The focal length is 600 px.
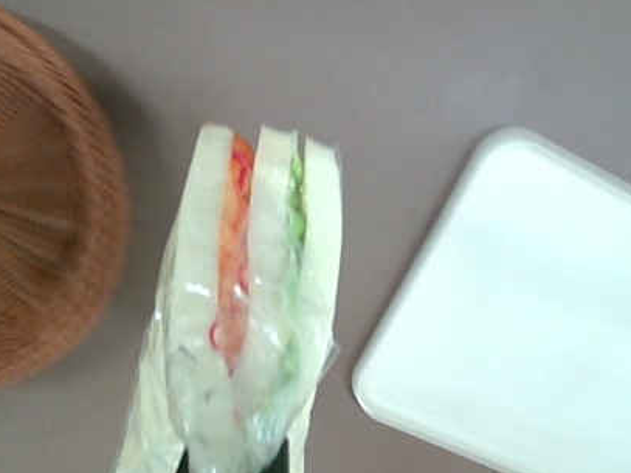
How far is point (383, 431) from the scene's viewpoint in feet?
1.756

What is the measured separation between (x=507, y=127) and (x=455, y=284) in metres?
0.133

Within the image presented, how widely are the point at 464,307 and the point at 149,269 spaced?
0.856ft

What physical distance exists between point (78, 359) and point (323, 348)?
403mm

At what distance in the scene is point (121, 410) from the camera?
0.516 meters

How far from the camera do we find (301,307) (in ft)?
0.518

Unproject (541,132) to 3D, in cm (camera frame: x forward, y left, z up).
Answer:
(47.4, -18.0, 8.3)

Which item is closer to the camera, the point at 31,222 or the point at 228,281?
the point at 228,281

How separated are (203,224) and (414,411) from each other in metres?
0.415

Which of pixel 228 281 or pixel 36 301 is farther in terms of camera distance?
pixel 36 301

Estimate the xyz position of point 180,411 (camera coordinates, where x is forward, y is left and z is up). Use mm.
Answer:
(142, 32, -41)

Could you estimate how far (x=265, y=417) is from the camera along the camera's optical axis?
0.469ft

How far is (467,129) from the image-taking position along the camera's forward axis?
471 mm

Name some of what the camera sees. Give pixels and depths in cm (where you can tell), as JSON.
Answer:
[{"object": "clear-wrapped sandwich", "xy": [241, 315]}, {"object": "cream rectangular tray", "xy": [594, 331], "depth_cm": 51.5}]

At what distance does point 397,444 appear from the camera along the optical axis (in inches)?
21.22

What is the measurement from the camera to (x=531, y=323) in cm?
51.0

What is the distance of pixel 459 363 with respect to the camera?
51.7 centimetres

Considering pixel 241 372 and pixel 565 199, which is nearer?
pixel 241 372
